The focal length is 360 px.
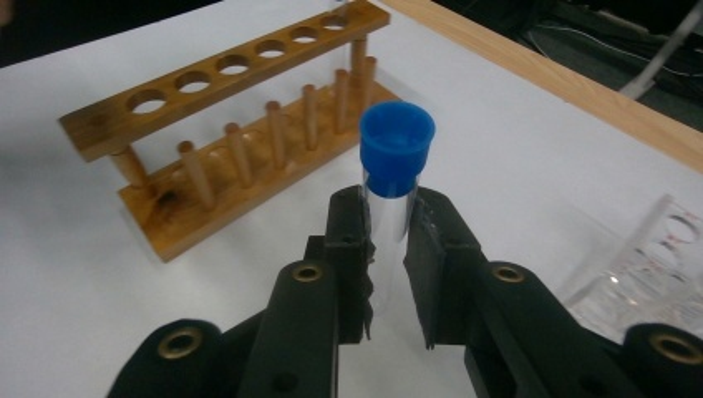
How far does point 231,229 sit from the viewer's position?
0.859ft

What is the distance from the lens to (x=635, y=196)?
0.30 meters

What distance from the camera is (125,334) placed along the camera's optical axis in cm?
21.5

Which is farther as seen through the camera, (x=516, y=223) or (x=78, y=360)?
(x=516, y=223)

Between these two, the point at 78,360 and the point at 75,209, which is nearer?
the point at 78,360

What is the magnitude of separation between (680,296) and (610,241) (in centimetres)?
10.8

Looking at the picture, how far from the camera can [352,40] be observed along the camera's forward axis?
28.1cm

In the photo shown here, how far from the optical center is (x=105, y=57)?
386mm

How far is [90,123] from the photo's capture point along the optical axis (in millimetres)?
200

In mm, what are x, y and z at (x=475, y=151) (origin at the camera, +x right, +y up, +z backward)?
(110, 42, -321)

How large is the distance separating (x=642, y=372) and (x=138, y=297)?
253 millimetres

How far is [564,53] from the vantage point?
5.130ft

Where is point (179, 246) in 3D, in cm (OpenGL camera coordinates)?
(-11.5, -3.2, -24.2)

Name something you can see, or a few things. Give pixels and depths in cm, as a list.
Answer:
- blue cap [397, 148]: 6.3 cm

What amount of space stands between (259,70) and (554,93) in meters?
0.34

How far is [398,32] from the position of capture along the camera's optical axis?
17.28 inches

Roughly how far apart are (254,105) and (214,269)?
0.562 ft

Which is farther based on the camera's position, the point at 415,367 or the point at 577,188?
the point at 577,188
